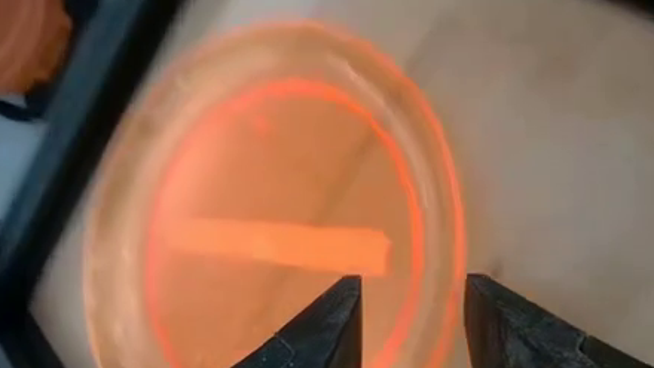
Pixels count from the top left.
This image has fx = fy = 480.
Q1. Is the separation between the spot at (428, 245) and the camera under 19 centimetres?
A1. Yes.

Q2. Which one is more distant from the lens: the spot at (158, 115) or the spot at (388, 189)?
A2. The spot at (158, 115).

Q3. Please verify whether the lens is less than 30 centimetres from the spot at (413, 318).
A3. Yes.

